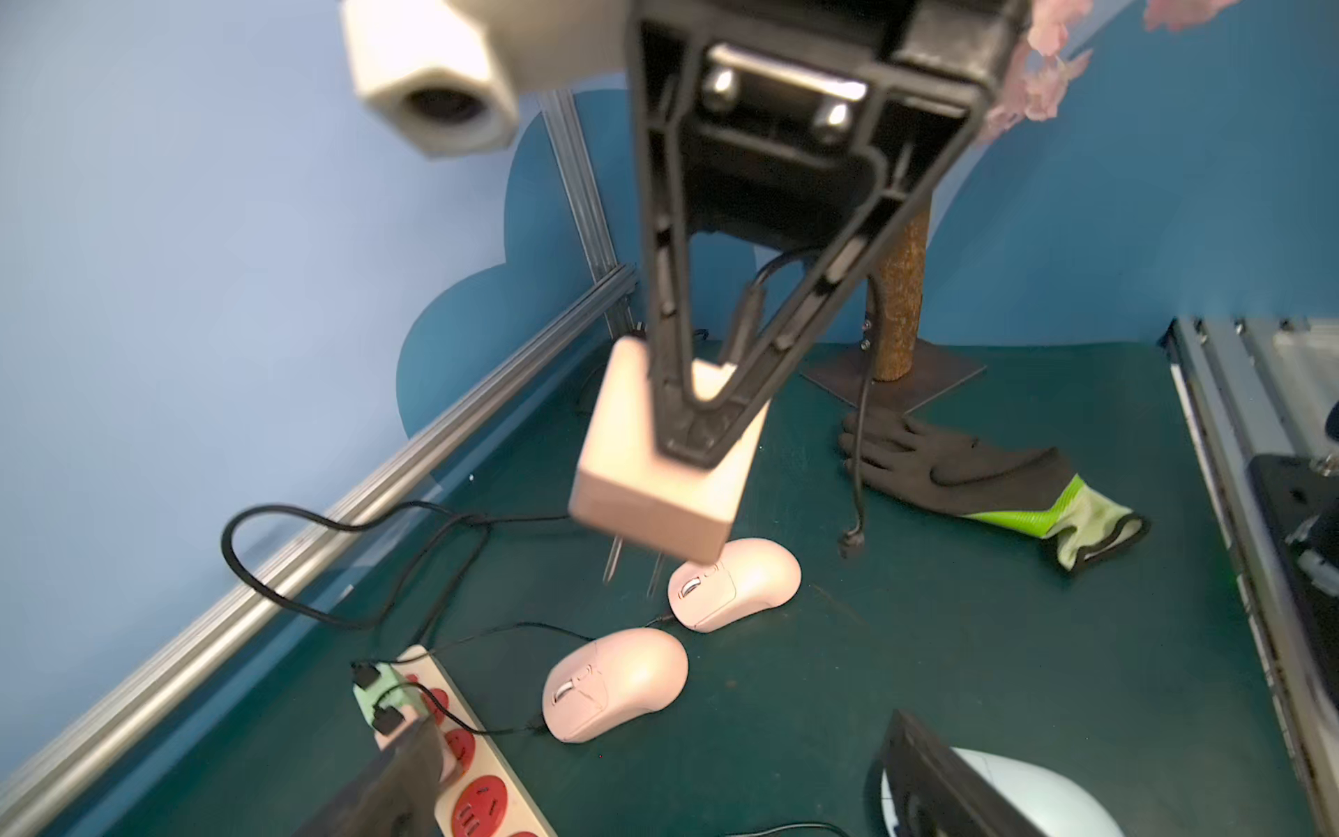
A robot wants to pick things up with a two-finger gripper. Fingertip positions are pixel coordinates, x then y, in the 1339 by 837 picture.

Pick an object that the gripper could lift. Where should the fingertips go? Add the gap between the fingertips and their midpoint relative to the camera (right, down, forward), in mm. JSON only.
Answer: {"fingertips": [[634, 624], [656, 747]], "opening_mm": 86, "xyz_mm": [-13, 153, 339]}

